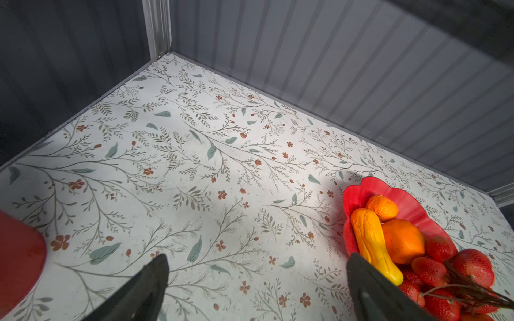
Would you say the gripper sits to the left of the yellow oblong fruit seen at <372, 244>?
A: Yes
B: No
A
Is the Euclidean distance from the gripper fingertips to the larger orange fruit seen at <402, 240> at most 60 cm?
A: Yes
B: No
A
